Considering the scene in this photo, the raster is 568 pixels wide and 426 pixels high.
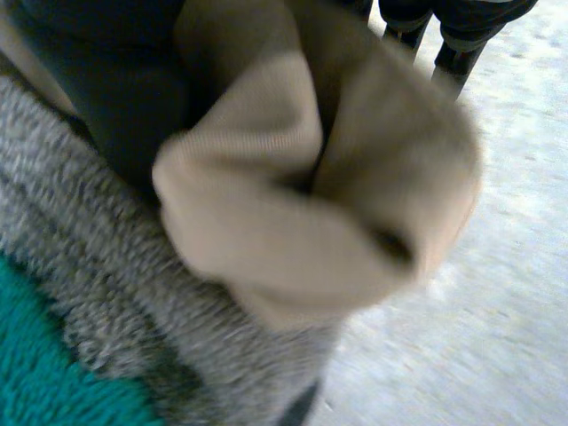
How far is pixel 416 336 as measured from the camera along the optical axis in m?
0.512

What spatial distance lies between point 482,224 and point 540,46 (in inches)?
10.16

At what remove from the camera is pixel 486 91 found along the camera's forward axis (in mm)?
489

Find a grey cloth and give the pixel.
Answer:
(81, 292)

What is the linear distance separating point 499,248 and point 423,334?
6.47 inches

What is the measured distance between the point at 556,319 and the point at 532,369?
8.2 cm

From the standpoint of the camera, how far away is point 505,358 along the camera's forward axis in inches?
19.93

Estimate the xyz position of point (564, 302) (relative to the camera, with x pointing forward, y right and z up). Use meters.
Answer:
(0.498, 0.408, -0.132)

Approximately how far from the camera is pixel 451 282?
0.506m

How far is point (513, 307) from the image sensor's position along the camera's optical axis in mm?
503

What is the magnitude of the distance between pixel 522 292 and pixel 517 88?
0.291m

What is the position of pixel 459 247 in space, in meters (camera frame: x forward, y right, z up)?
(0.502, 0.257, -0.053)

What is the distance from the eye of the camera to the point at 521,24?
481 millimetres

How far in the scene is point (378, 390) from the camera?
1.703 feet

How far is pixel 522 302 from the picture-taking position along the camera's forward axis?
19.74 inches
